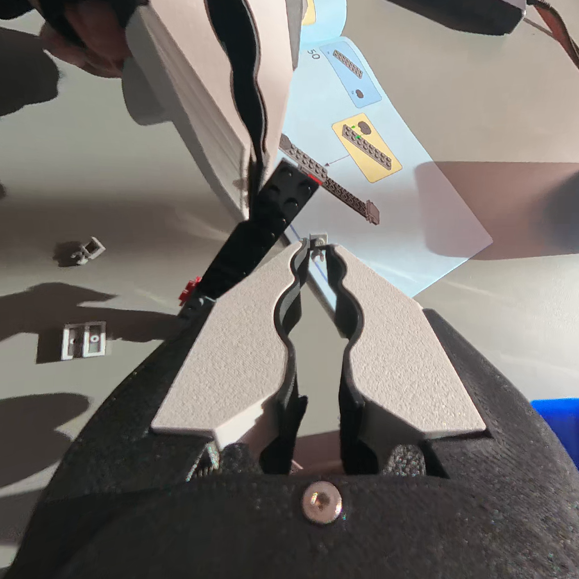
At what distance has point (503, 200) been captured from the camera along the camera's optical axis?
0.740 ft

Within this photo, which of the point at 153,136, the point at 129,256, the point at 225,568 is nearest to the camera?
the point at 225,568

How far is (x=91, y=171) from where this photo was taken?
0.193 m

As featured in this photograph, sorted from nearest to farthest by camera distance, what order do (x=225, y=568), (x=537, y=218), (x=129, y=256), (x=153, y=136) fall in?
(x=225, y=568), (x=129, y=256), (x=153, y=136), (x=537, y=218)

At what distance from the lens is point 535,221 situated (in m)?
0.224

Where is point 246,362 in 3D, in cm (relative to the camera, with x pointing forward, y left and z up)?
(8.0, 1.0, -1.7)

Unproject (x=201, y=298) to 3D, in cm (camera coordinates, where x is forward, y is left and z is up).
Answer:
(13.6, 3.4, -0.3)

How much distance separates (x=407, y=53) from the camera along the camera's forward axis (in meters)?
0.254

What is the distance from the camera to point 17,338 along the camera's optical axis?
16.6 centimetres

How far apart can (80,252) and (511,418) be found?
0.626 feet

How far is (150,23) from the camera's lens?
0.093 metres

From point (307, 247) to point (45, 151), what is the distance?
0.163 meters

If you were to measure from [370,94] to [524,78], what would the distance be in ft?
0.521

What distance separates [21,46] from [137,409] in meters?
0.254

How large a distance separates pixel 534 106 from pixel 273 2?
10.31 inches

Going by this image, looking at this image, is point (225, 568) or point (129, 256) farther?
point (129, 256)

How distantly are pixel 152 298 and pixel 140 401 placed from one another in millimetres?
113

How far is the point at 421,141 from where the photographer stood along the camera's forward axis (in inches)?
9.07

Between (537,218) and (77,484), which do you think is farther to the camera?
(537,218)

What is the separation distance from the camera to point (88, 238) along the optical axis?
0.183 meters

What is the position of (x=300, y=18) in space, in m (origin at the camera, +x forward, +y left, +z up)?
(0.134, -0.005, 0.115)

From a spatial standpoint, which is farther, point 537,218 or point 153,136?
point 537,218

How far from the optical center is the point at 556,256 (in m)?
0.218
